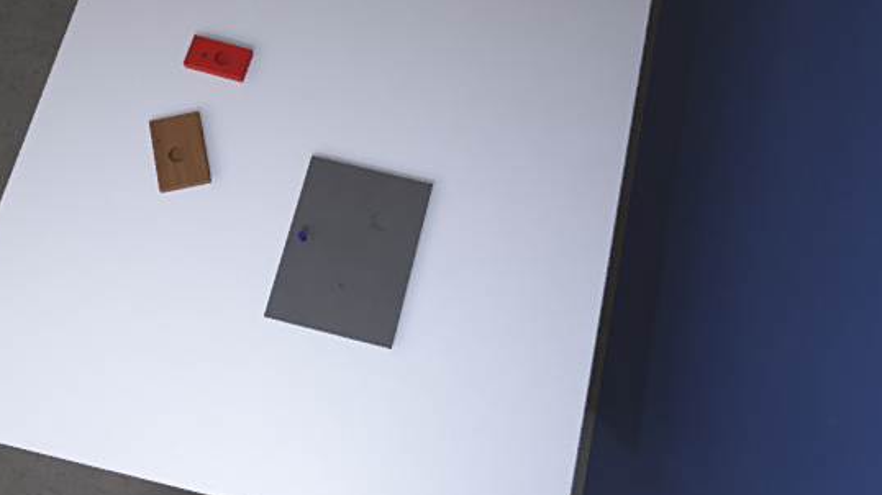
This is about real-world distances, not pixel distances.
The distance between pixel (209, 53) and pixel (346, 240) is 11.0 inches.
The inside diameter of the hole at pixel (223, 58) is 0.8 inches.
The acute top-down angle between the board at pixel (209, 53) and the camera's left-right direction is 15 degrees.
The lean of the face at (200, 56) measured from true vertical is 90 degrees.
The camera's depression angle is 75 degrees.
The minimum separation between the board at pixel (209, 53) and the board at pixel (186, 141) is 2.0 inches.
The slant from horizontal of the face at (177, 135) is 0 degrees.
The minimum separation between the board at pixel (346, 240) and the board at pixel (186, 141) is 4.0 inches.
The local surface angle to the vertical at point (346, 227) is 90 degrees.
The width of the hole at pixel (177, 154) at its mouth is 0.8 inches.
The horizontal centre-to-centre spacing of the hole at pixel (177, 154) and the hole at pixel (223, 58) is 5.1 inches.
